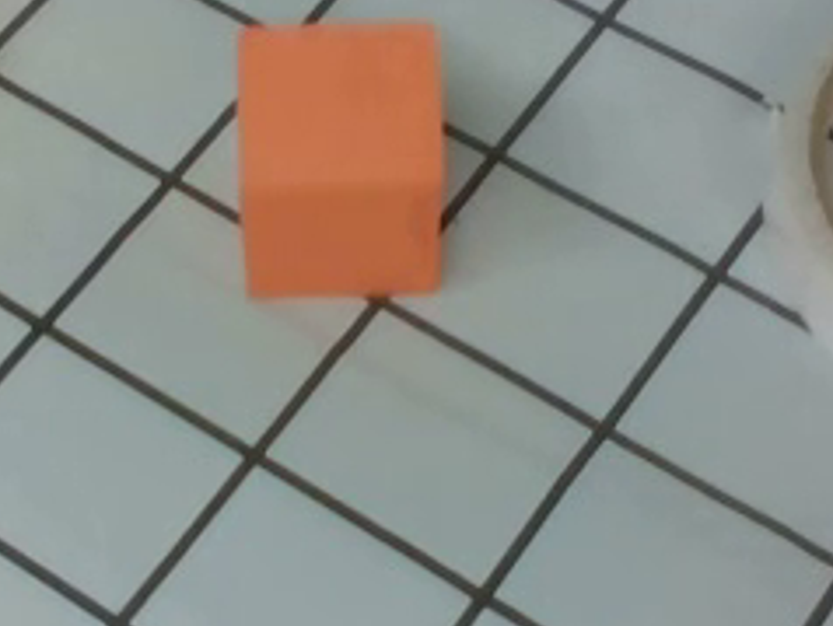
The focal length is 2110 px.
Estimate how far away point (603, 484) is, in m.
0.376
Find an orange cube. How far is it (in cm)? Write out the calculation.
Position in the image: (337, 99)
Edges: (341, 26), (341, 292)
Size in the image = 292 − 26 = 266 px
Physical size ≈ 4.9 cm
Distance = focal length × physical size ÷ size in the image = 2110 × 4.9 ÷ 266 = 38.9 cm
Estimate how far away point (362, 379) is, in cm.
38.8
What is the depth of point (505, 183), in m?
0.409
